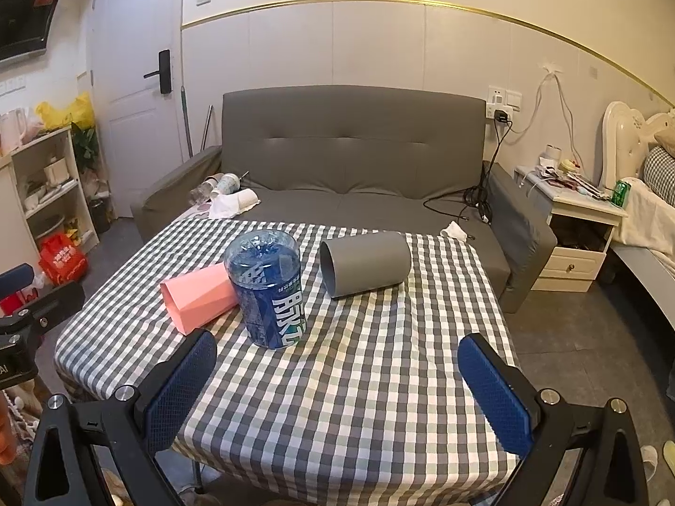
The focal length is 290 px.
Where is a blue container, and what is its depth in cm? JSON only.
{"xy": [261, 260], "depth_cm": 24.5}
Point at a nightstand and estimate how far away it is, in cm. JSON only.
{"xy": [580, 239], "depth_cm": 101.9}
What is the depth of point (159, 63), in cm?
110.4
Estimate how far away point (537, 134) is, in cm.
105.1
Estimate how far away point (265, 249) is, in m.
0.26
